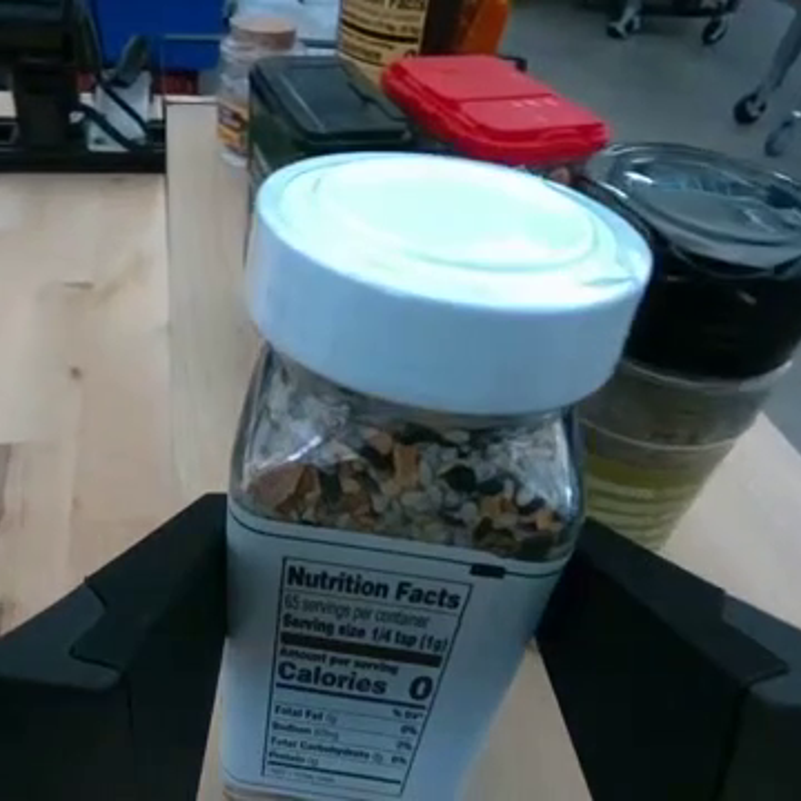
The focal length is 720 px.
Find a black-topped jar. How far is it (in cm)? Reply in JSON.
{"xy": [753, 243], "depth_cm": 10.5}
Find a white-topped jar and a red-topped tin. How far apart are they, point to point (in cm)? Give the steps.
White-topped jar: pixel (448, 277), depth ≈ 6.8 cm
Red-topped tin: pixel (477, 103), depth ≈ 20.4 cm
Gap in the image plane ≈ 8.1 cm
Depth gap = 20.4 - 6.8 = 13.6 cm
Distance = sqrt(gap in the image plane^2 + depth gap^2) = sqrt(8.1^2 + 13.6^2) = 15.8 cm
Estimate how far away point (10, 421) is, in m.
0.41
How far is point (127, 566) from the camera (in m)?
0.08
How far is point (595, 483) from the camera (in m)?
0.13
